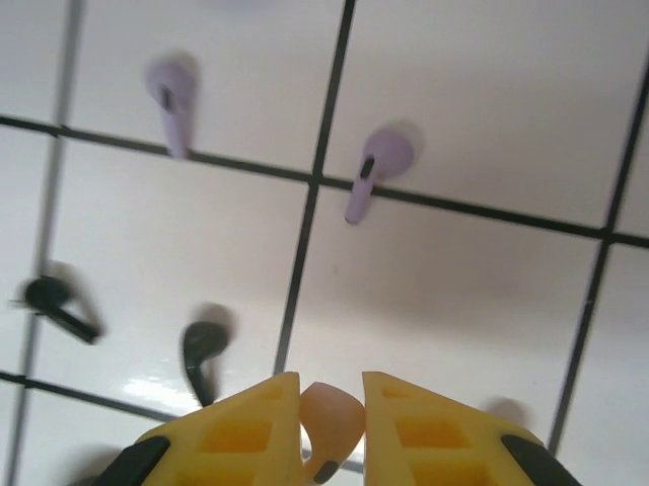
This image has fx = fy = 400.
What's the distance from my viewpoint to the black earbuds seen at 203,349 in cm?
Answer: 14.0 cm
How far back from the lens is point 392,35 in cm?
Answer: 13.5 cm
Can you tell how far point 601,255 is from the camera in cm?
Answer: 13.2 cm
